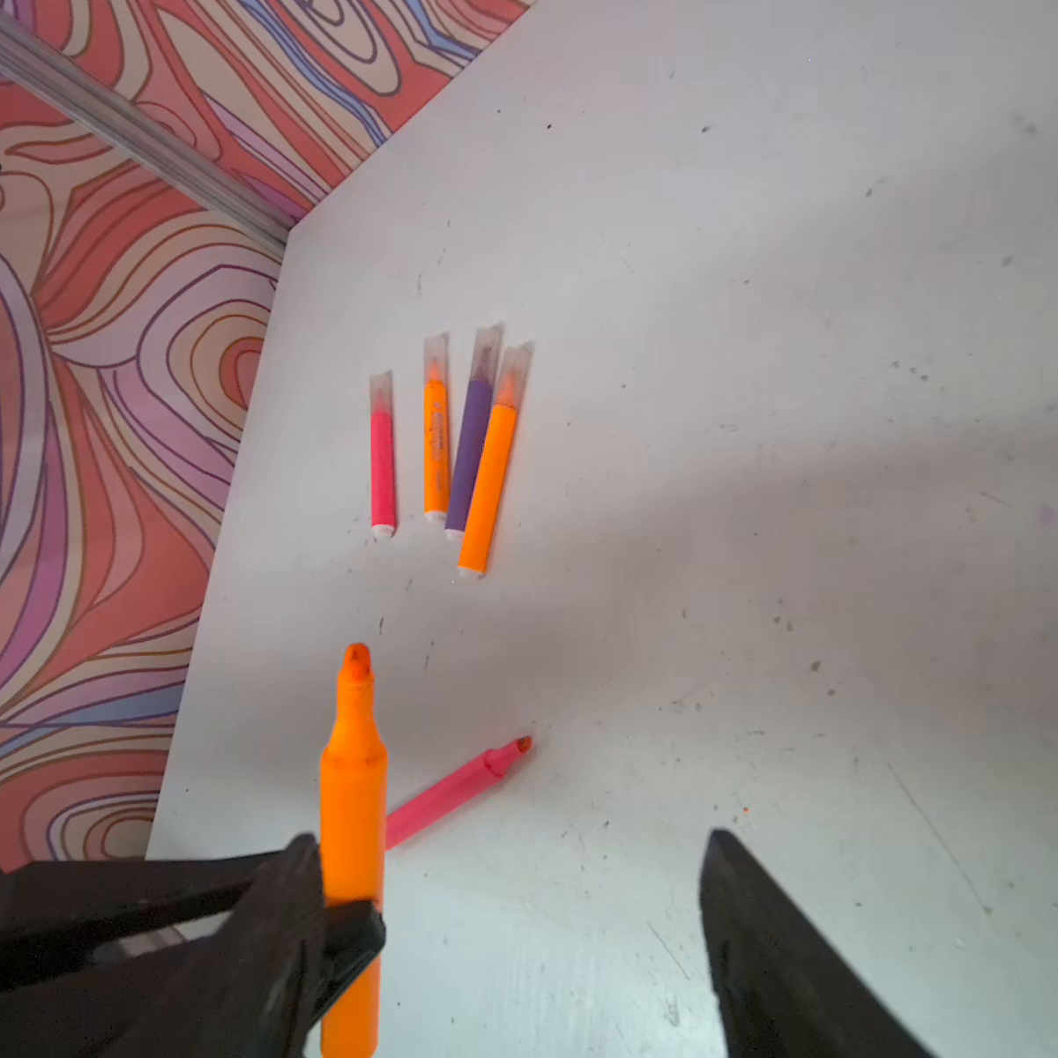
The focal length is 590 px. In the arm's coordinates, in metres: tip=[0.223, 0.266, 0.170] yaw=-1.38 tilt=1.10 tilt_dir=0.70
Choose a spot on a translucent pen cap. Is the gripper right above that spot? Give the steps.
Translucent pen cap: pixel (514, 368)
Going straight down, the gripper lands at: (819, 836)
Error right in the image ≈ -0.121 m
Error up in the image ≈ 0.239 m
Image right, in the arm's axes = (cos(yaw), sin(yaw)) = (cos(-1.38), sin(-1.38)) = (0.190, -0.982)
Image up, in the arm's axes = (-sin(yaw), cos(yaw)) = (0.982, 0.190)
Move = error right · image right + error up · image up = -0.121 · (0.190, -0.982) + 0.239 · (0.982, 0.190) = (0.212, 0.164) m
Goal = tip + move = (0.223, 0.266) + (0.212, 0.164) = (0.435, 0.430) m
Length of the move = √(0.212² + 0.164²) = 0.268 m
Lined up (within 0.02 m)? 0.268 ≥ 0.02, so no
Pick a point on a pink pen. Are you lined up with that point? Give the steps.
Pink pen: pixel (467, 784)
Going straight down, the gripper lands at: (819, 836)
Error right in the image ≈ -0.158 m
Error up in the image ≈ 0.020 m
Image right, in the arm's axes = (cos(yaw), sin(yaw)) = (cos(-1.38), sin(-1.38)) = (0.190, -0.982)
Image up, in the arm's axes = (-sin(yaw), cos(yaw)) = (0.982, 0.190)
Move = error right · image right + error up · image up = -0.158 · (0.190, -0.982) + 0.020 · (0.982, 0.190) = (-0.010, 0.159) m
Goal = tip + move = (0.223, 0.266) + (-0.010, 0.159) = (0.213, 0.425) m
Length of the move = √((-0.010)² + 0.159²) = 0.159 m
Lined up (within 0.02 m)? 0.159 ≥ 0.02, so no
